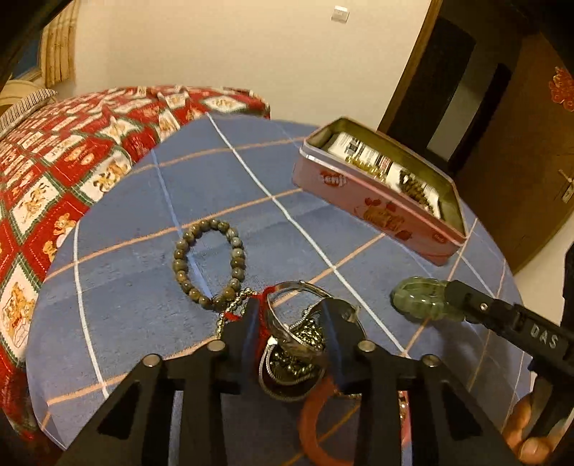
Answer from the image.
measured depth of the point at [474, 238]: 25.8cm.
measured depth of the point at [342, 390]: 6.4cm.
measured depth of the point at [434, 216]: 17.4cm.
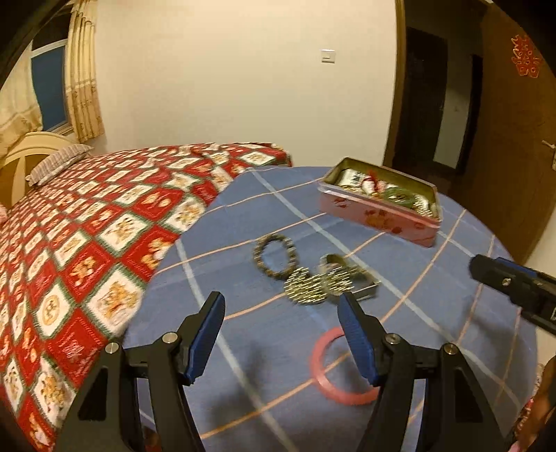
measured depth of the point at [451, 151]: 218.4cm.
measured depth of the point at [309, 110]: 124.8cm.
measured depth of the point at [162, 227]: 30.7cm.
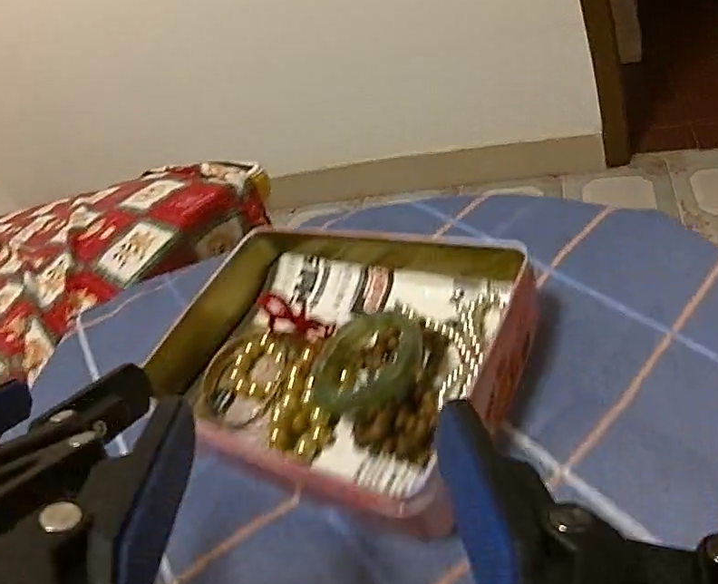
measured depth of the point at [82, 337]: 43.1cm.
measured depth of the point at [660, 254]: 29.1cm.
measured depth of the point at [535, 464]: 24.1cm.
